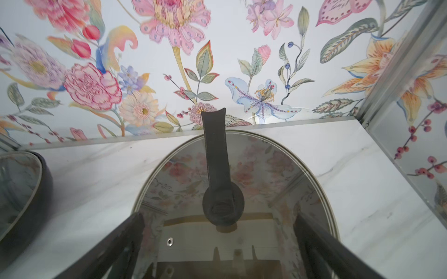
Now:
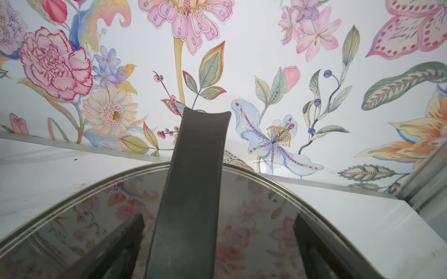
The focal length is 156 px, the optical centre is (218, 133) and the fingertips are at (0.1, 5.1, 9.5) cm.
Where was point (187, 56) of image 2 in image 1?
[184, 57]
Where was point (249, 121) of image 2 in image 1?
[240, 90]
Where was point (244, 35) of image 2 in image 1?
[223, 32]
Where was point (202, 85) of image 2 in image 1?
[200, 74]
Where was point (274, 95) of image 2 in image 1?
[255, 68]
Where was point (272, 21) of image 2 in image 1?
[241, 18]
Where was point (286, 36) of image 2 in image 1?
[254, 25]
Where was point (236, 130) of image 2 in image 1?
[233, 99]
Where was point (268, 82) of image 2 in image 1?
[248, 61]
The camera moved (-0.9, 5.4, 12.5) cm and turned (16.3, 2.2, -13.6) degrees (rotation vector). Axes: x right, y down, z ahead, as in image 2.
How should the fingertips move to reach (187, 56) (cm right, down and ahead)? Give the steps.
In image 1: (184, 57)
Lens distortion: small
Corrected for the turn = (184, 57) rotated by (-16.3, -2.2, 13.6) degrees = (193, 100)
Parallax in y = 100 − 56 = 44 px
Pixels from centre = 100 − 133 = -33 px
Depth = (focal length × move down − pixels from centre × move ahead) ÷ parallax = (156 × 5.4 − (-33) × 12.5) ÷ 44 = (842.4 − (-412.5)) ÷ 44 = 1254.9 ÷ 44 = 28.5 cm
Right of the camera ≈ -5.7 cm
Down from the camera ≈ -13.1 cm
Offset = (right, down, depth) − fingertips = (-5.7, -13.1, 28.5) − (0.1, 5.1, 9.5) = (-5.8, -18.2, 19.0) cm
Between the fingers? no
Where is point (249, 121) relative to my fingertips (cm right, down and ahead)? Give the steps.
In image 1: (240, 90)
Lens distortion: small, but non-square pixels can throw off triangulation
Estimated depth ≈ 32.3 cm
Right of the camera = (x − centre x) × depth ÷ focal length = (249 − 218) × 32.3 ÷ 156 = 6.4 cm
Down from the camera = (y − centre y) × depth ÷ focal length = (121 − 133) × 32.3 ÷ 156 = -2.5 cm
Offset = (right, down, depth) − fingertips = (6.4, -2.5, 32.3) − (0.1, 5.1, 9.5) = (6.3, -7.6, 22.8) cm
Between the fingers? no
